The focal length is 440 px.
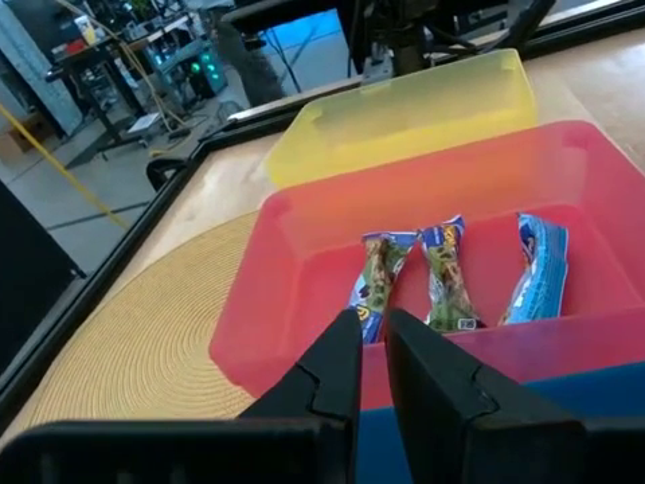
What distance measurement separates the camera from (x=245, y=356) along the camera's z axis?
0.880ft

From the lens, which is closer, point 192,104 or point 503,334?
point 503,334

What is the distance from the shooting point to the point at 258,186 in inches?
22.62

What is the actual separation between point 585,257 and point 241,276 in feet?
0.757

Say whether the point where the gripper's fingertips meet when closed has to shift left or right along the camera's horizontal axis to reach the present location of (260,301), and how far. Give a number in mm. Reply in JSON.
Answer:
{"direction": "left", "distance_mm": 56}

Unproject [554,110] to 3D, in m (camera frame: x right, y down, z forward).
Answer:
(0.244, -0.138, 0.454)

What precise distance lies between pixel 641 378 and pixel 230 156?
2.067ft

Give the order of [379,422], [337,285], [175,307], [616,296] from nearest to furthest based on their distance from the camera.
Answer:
[379,422]
[616,296]
[337,285]
[175,307]

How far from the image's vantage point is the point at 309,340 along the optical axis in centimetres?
31.4

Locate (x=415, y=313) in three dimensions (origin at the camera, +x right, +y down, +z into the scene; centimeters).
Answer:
(6.4, 4.9, 29.8)

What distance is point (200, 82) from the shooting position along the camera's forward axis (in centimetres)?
467.8

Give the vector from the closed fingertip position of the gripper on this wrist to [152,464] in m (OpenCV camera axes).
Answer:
(-0.026, -0.002, -0.073)

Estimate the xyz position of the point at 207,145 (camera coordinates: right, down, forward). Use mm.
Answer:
(-197, -164, 750)

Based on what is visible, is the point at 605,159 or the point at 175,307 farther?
the point at 175,307

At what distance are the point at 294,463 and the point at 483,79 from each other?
515 millimetres

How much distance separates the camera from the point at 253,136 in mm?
728

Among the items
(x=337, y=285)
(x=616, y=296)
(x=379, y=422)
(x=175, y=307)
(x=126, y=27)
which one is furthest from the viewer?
(x=126, y=27)

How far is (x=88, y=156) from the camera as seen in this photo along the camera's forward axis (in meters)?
4.316

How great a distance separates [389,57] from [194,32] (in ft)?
15.268

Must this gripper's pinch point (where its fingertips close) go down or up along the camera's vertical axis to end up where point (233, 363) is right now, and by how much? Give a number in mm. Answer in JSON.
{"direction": "down", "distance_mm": 45}

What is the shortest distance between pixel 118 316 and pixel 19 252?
7.563 ft

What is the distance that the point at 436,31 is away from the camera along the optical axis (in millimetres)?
654

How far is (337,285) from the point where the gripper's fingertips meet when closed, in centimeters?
24.2

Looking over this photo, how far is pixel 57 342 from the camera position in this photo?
43.4 centimetres

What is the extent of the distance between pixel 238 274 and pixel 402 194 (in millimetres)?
152

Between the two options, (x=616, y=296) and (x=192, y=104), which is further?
(x=192, y=104)

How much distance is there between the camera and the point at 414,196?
0.358 m
